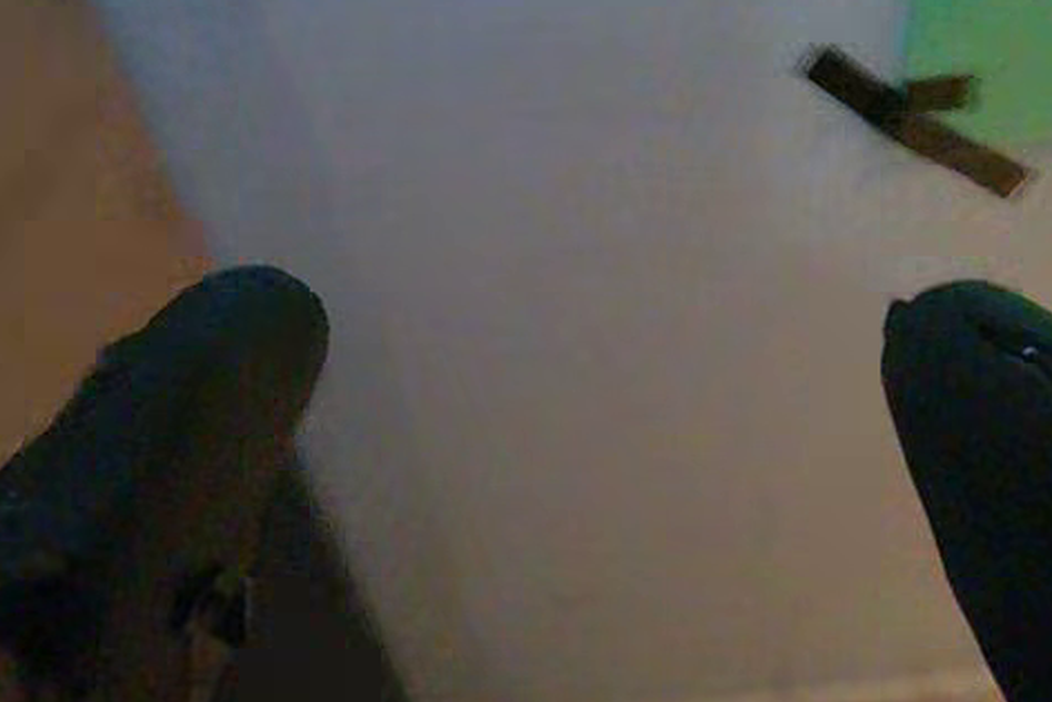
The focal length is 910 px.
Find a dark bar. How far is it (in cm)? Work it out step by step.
Position in the image: (917, 121)
Endpoints: (903, 145), (939, 76)
Span in the image = sqrt((939 - 903)^2 + (145 - 76)^2) = 78 px
Actual span ≈ 3.4 cm
Depth = focal length * actual span / span in the image = 910 * 3.4 / 78 = 39.7 cm
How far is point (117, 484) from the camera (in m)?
0.062
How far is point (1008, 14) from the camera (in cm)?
37.8
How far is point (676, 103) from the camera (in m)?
0.394
